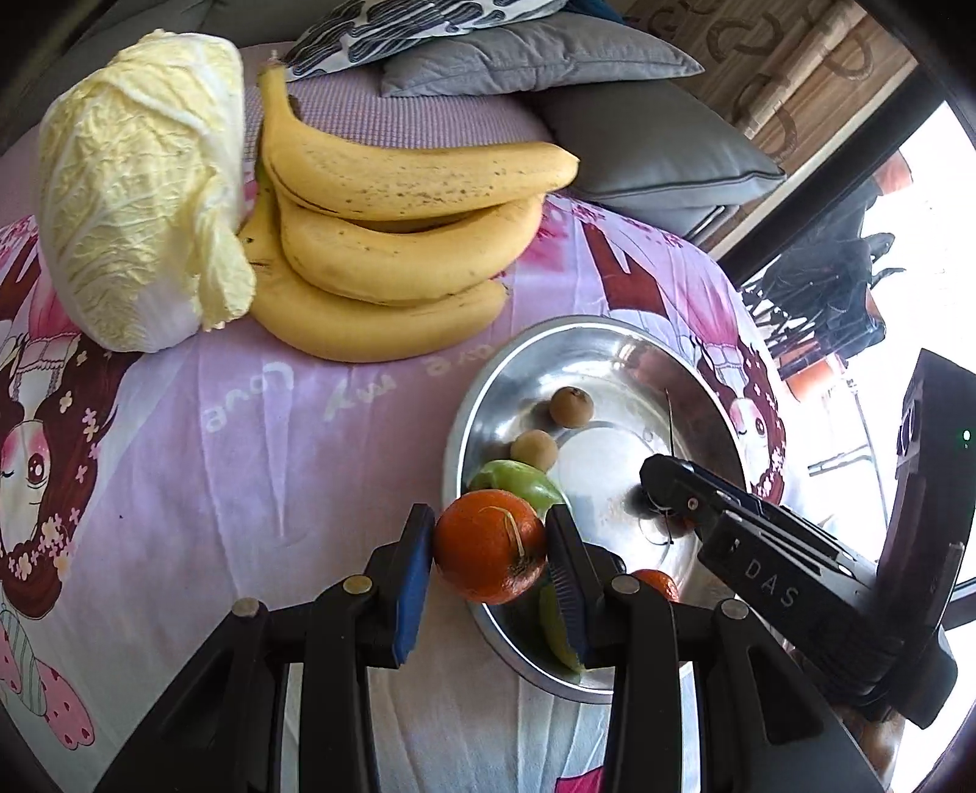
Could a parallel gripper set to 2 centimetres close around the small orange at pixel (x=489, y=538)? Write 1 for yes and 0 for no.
0
